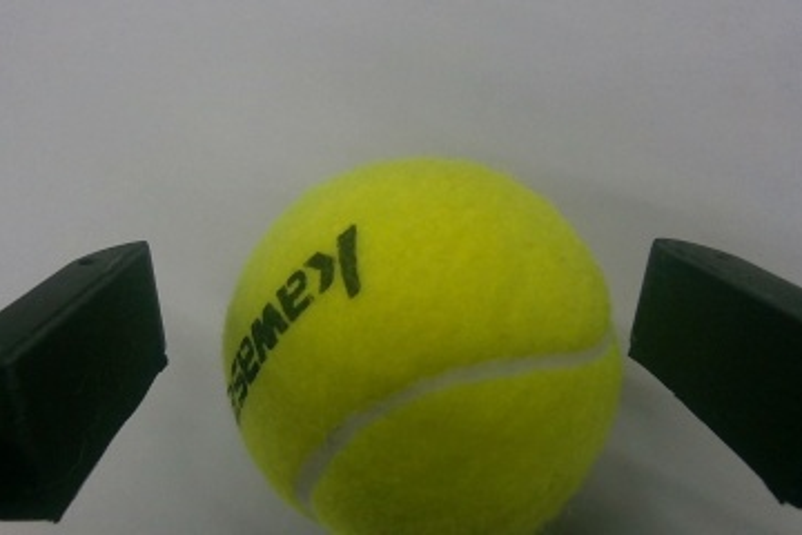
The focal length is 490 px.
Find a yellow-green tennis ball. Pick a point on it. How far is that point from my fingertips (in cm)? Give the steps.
Where the fingertips would meet: at (400, 295), depth ~ 11.2 cm
Yellow-green tennis ball: at (424, 362), depth ~ 5.6 cm
Ahead = object depth - fingertip depth = 5.6 - 11.2 = -5.6 cm
Right of the fingertips ~ -0.2 cm
Down from the fingertips ~ 0.4 cm
Straight-line distance = sqrt(ahead**2 + right**2 + down**2) = sqrt((-5.6)**2 + (-0.2)**2 + 0.4**2) = 5.6 cm
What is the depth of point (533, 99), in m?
0.136
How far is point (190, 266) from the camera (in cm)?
13.6
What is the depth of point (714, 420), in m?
0.072
